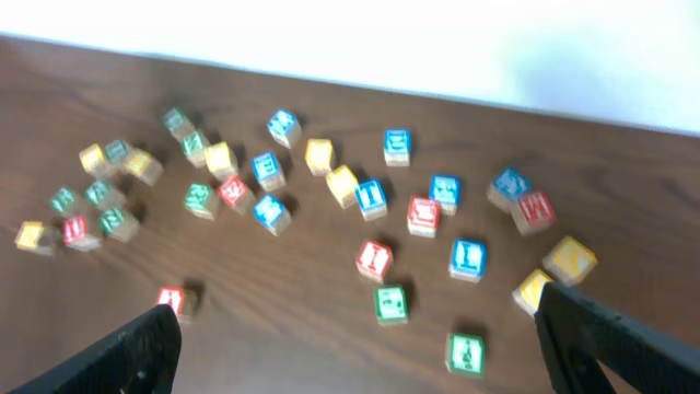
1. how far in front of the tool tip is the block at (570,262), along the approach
0.217 m
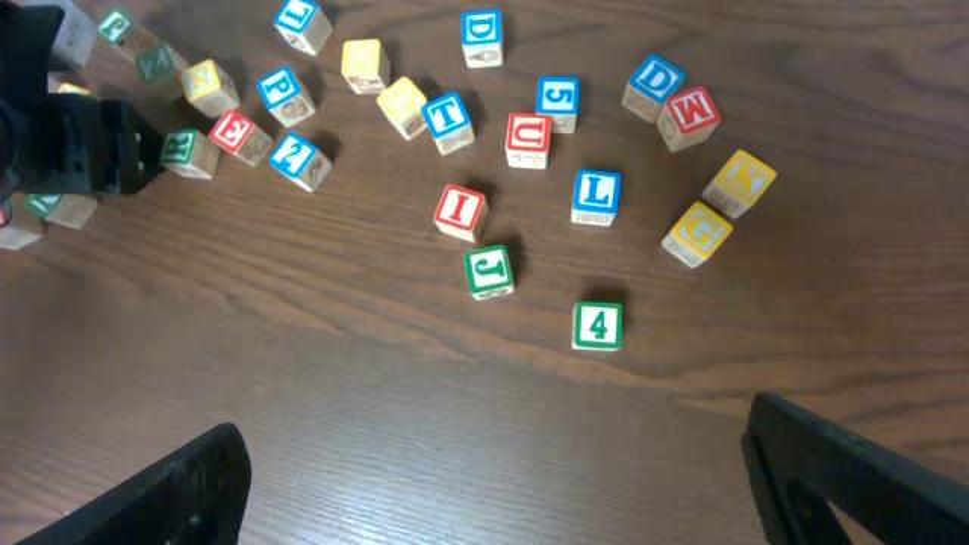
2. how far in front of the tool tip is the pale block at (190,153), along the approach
0.316 m
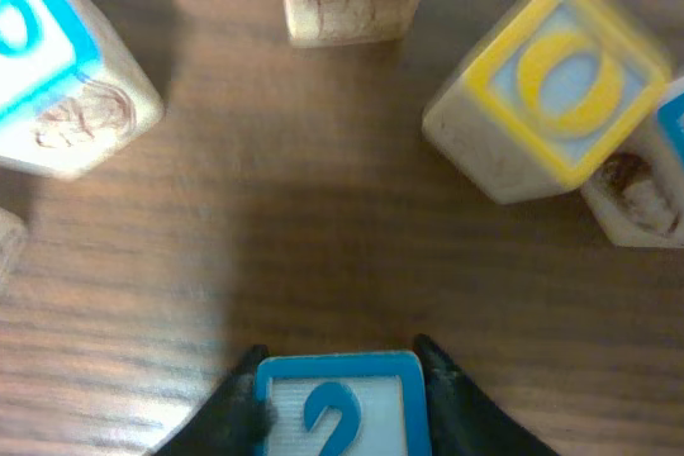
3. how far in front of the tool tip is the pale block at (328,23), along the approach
0.034 m
